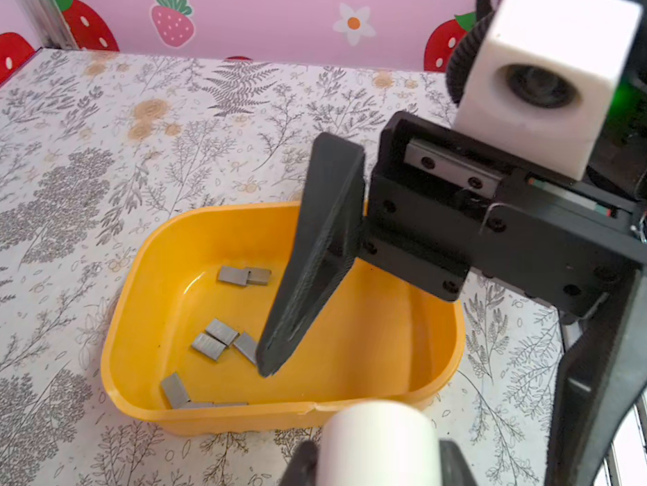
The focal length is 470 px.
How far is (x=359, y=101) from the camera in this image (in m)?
0.58

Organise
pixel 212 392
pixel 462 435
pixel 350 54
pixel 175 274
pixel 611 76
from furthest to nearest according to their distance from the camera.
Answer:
pixel 350 54 → pixel 175 274 → pixel 212 392 → pixel 462 435 → pixel 611 76

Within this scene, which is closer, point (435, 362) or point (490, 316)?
point (435, 362)

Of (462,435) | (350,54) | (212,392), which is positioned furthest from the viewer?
(350,54)

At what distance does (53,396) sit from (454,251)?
1.142ft

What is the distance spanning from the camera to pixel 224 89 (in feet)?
2.06

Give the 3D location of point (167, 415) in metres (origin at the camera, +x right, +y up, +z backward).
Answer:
(-0.091, -0.096, -0.308)

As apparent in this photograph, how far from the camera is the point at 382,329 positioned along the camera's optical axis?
0.39 metres

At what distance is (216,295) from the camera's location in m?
0.43

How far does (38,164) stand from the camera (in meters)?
0.57

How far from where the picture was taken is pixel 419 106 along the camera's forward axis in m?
0.57

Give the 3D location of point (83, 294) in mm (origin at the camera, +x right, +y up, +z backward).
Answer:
(-211, -40, -456)

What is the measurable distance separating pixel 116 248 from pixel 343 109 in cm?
29.2

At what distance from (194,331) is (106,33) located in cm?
58.0

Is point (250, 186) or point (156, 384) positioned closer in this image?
point (156, 384)

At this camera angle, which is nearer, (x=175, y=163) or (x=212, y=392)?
(x=212, y=392)

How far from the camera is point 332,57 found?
70.1 cm

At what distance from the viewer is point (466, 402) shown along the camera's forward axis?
354 mm

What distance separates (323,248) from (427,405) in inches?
8.00

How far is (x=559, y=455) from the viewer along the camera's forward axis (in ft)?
0.48

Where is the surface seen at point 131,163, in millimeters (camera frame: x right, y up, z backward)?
(-214, 87, -556)

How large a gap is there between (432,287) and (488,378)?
0.622 ft

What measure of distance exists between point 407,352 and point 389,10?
45.5 centimetres
